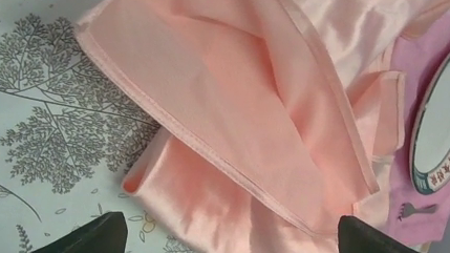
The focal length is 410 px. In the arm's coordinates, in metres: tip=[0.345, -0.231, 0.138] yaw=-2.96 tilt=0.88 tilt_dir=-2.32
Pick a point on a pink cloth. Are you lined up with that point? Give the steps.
Pink cloth: pixel (271, 89)
Where the gripper would land, going straight down: (86, 148)
Offset right in the picture ≈ 0.117 m
Offset up in the picture ≈ 0.020 m
Picture right, in the arm's axes = (cos(yaw), sin(yaw)) = (cos(-2.96), sin(-2.96)) = (-0.984, -0.181)
Picture up, in the arm's axes = (-sin(yaw), cos(yaw)) = (0.181, -0.984)
Move = offset right × picture right + offset up × picture up = 0.117 × (-0.984, -0.181) + 0.020 × (0.181, -0.984) = (-0.112, -0.041) m
New position = tip + move = (0.345, -0.231) + (-0.112, -0.041) = (0.233, -0.272) m
Distance to move = √((-0.112)² + (-0.041)²) = 0.119 m
Lined up (within 0.02 m)? 0.119 ≥ 0.02, so no
